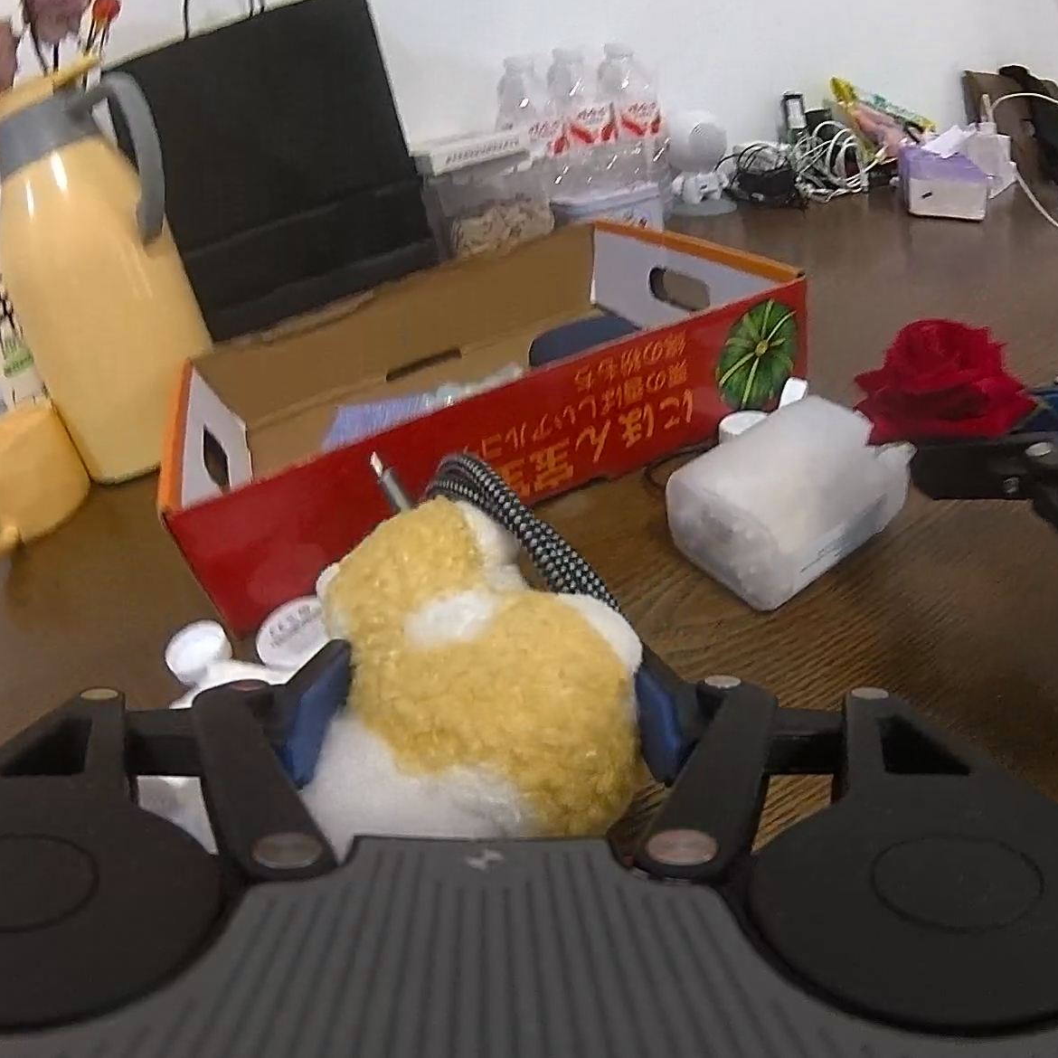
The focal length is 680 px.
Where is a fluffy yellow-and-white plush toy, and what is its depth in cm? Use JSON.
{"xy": [488, 717], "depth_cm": 10.9}
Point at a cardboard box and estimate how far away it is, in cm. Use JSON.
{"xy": [257, 508], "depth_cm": 25.6}
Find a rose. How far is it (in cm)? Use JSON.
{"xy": [940, 382], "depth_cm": 16.6}
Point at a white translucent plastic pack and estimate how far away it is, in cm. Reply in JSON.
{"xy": [769, 508], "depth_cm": 22.1}
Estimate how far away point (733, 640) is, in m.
0.22
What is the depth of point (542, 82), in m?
0.65
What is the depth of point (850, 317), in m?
0.42
